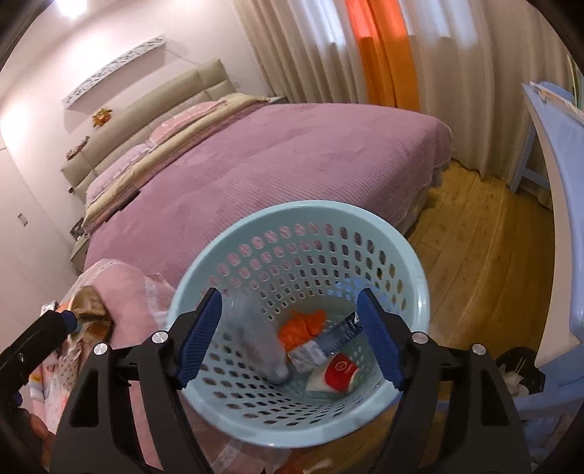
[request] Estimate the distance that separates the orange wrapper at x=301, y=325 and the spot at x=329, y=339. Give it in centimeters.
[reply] about 5.8 centimeters
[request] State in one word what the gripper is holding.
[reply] Nothing
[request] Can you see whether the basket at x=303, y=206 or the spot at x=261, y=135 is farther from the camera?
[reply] the spot at x=261, y=135
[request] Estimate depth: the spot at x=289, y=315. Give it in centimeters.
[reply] about 38.2 centimeters
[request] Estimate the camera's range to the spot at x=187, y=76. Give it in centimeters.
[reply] about 156.3 centimeters
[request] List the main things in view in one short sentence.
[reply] There is a bed with a mauve cover, a pale basket with a few small items inside, curtains, a wooden floor, a blue-edged piece of furniture and black gripper fingers.
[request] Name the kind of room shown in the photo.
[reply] A bedroom
